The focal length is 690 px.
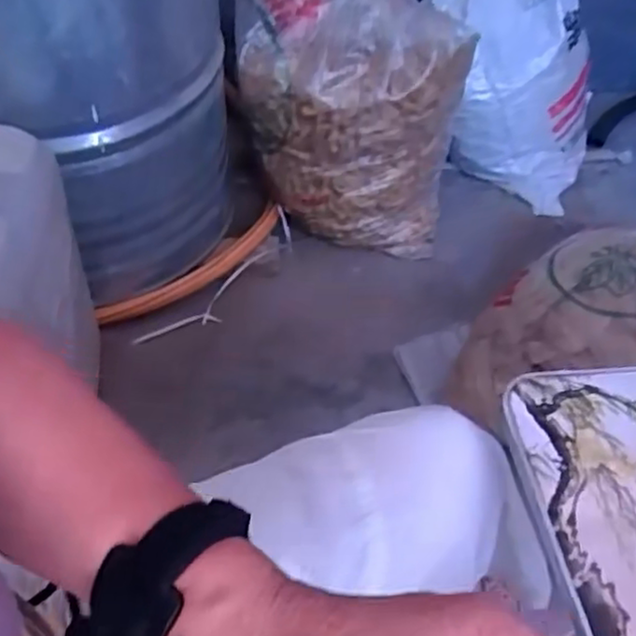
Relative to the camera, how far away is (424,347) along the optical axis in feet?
3.705

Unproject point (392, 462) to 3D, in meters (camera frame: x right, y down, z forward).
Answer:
(0.045, 0.087, 0.420)

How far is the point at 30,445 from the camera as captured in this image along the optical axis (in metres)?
0.269

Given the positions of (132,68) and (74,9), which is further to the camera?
(132,68)

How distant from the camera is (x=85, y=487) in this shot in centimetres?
26.2

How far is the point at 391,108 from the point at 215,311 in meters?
0.455

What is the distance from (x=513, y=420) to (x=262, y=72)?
874 millimetres

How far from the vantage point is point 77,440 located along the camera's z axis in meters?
0.275

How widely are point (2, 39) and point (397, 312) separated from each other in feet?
2.416

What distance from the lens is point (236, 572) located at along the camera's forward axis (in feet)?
0.787

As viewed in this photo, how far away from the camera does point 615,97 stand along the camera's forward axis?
1.681 meters

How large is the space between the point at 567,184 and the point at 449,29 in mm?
469

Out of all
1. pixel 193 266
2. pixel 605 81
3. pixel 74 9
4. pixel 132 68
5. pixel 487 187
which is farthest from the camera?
pixel 605 81

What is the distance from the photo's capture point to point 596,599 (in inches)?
13.91

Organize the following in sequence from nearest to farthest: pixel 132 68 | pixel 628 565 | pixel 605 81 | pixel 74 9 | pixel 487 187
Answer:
pixel 628 565, pixel 74 9, pixel 132 68, pixel 487 187, pixel 605 81

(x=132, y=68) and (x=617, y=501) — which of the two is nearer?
(x=617, y=501)

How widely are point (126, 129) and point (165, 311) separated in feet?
1.134

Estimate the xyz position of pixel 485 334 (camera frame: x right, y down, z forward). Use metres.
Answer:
(0.233, 0.023, 0.974)

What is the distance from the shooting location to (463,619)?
21.9 centimetres

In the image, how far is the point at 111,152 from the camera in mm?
993

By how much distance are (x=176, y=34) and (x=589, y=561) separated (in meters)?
0.918

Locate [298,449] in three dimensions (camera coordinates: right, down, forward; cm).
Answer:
(-1.3, 8.5, 44.7)

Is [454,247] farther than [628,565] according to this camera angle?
Yes
